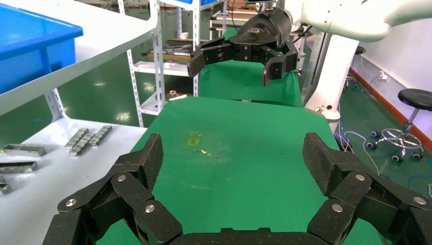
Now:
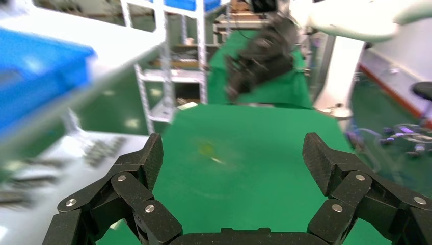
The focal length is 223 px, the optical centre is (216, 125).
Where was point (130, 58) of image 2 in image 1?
[122, 43]
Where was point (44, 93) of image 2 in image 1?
[27, 69]
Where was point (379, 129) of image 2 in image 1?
[366, 133]
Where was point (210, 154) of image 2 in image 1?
[199, 146]
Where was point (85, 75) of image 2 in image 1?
[74, 56]
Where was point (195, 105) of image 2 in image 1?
[186, 96]
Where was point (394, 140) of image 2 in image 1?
[380, 144]
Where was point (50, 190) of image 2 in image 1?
[31, 176]
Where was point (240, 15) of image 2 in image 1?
[237, 13]
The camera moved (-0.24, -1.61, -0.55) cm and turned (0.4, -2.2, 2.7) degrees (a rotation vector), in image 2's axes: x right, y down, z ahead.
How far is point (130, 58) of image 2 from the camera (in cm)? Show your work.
Same point in image 1: (122, 43)
Lens distortion: small
Corrected for the turn = (122, 43) rotated by (-0.4, 2.2, -2.7) degrees = (129, 50)
Parallax in y = 50 - 58 = -8 px, too small to triangulate
Estimated depth ≈ 51.4 cm
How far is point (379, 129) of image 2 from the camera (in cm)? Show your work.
Same point in image 1: (366, 133)
Lens distortion: small
Corrected for the turn = (366, 133) rotated by (-0.4, 2.2, -2.7) degrees = (379, 127)
Parallax in y = 127 - 129 = -2 px, too small to triangulate
Estimated depth ≈ 211.5 cm
